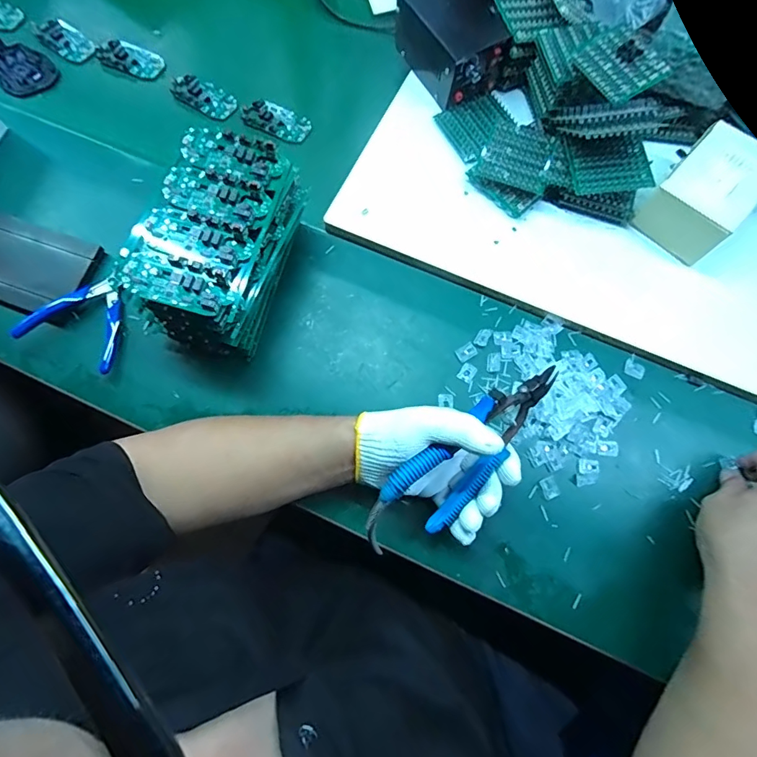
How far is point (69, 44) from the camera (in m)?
0.592
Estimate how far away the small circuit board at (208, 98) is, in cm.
59.0
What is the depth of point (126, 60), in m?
0.593
